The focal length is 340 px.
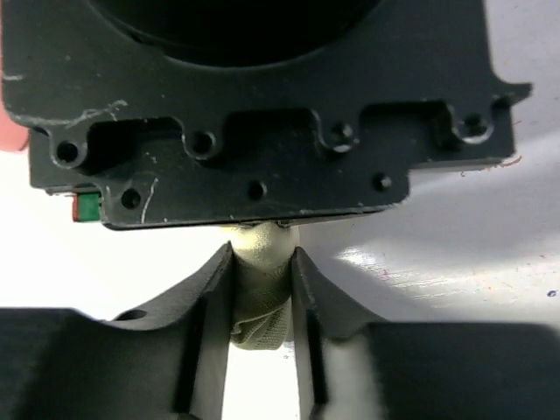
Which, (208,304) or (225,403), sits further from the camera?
(225,403)

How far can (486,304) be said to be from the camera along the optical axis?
114 millimetres

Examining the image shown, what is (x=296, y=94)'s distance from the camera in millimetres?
49

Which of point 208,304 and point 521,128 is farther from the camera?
point 521,128

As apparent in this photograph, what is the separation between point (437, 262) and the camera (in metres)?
0.124

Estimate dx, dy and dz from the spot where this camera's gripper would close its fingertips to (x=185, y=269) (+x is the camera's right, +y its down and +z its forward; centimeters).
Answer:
(-4.6, 1.4, 4.1)

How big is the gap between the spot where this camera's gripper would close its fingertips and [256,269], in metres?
0.018

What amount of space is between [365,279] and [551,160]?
0.074m

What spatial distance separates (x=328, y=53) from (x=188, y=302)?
0.210ft

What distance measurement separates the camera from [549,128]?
11.1 centimetres

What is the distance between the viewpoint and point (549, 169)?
109 millimetres

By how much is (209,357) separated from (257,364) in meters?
0.081

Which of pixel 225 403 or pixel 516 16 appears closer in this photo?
pixel 516 16

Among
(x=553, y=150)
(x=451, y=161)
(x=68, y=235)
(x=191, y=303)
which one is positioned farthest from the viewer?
(x=68, y=235)

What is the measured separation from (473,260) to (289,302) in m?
0.071

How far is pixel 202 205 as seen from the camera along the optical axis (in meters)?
0.053

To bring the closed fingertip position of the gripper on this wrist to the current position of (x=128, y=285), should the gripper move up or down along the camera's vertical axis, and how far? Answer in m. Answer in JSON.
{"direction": "down", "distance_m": 0.029}

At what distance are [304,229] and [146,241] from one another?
110mm

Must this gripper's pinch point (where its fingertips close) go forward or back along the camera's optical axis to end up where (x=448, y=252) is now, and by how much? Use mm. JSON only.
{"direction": "back", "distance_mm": 27}

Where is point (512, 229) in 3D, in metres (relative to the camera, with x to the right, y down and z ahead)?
(0.078, 0.006, 0.113)

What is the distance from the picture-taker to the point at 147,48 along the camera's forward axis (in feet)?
0.158

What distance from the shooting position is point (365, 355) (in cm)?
3.3

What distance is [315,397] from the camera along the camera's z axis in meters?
0.063

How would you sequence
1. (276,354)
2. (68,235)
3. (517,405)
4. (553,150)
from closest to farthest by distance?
(517,405)
(553,150)
(276,354)
(68,235)

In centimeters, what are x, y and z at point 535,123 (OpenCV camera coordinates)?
(8.6, -2.9, 11.3)

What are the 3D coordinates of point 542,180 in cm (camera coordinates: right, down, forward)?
(8.6, -1.0, 11.0)
